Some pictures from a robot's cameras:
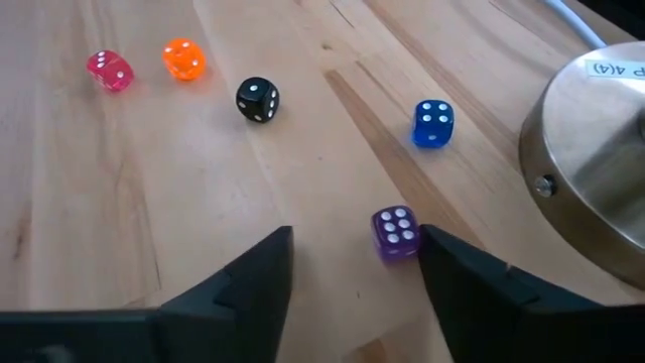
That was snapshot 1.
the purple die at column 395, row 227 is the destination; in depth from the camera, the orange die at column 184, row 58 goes closer
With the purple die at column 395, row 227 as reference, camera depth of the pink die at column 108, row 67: farther.
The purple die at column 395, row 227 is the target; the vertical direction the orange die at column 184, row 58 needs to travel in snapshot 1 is down.
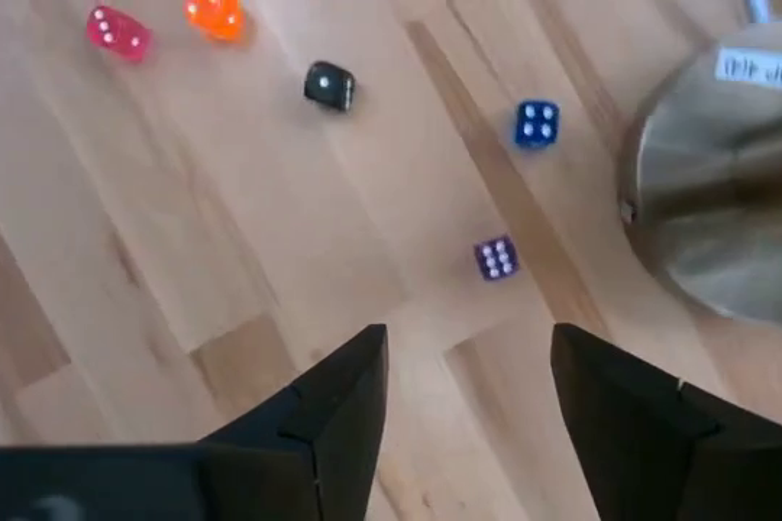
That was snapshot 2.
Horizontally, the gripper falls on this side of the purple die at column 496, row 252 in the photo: left
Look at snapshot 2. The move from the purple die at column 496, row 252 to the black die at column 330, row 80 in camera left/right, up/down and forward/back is 2.3 in left, 2.3 in up and 0.2 in back.
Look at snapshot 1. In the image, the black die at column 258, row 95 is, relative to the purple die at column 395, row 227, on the left.
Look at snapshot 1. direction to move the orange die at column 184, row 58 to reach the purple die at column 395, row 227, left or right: right
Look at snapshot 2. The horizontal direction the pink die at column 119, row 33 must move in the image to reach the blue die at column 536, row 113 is right.
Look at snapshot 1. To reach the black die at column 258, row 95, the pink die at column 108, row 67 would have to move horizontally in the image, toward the right.
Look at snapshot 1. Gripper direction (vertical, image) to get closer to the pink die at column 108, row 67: up.
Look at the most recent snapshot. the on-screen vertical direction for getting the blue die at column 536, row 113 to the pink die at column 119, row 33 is up
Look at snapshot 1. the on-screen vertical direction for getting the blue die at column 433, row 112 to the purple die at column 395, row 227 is down
